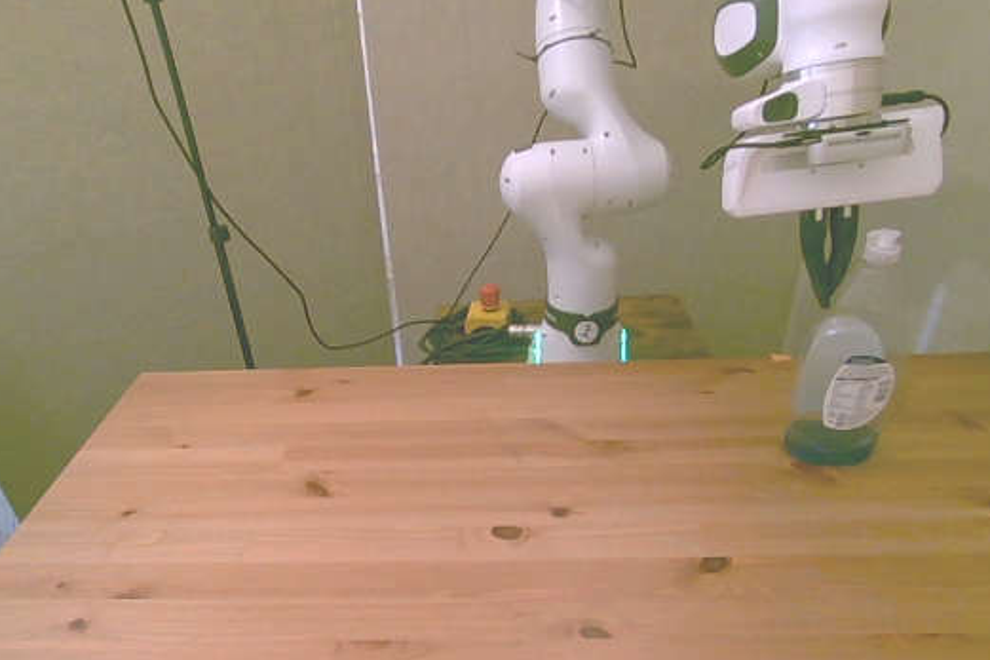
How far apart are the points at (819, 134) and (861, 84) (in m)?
0.050
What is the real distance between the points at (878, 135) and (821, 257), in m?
0.116
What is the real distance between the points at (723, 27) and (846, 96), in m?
0.156
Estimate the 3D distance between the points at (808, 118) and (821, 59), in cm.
4.8
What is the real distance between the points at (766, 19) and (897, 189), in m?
0.199
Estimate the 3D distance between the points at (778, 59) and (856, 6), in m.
0.086
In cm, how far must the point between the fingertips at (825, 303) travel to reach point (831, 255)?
4.8
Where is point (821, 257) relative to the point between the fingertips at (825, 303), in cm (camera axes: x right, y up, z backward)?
-1.5, 4.1, 2.4
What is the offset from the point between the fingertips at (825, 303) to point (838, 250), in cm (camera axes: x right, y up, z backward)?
0.0, 4.8, 2.7
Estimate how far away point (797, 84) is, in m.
0.676
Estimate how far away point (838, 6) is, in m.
0.638
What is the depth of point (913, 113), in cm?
68.2
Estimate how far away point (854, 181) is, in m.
0.701
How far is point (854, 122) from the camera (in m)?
0.674
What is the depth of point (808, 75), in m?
0.668
